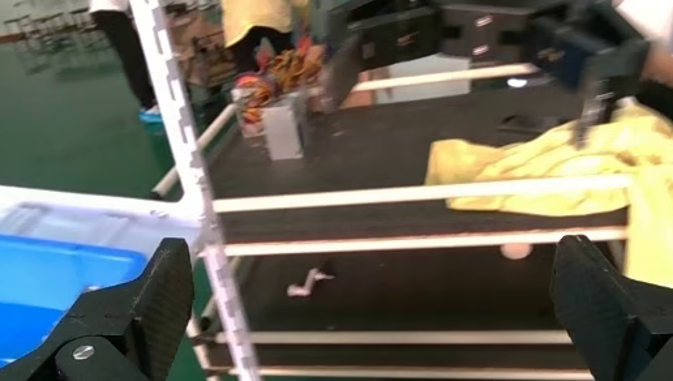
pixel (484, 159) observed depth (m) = 1.29
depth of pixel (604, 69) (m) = 0.25
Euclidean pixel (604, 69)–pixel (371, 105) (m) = 1.55
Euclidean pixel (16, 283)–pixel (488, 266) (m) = 1.32
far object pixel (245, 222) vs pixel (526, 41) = pixel (245, 222)
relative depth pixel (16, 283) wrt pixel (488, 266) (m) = -1.09
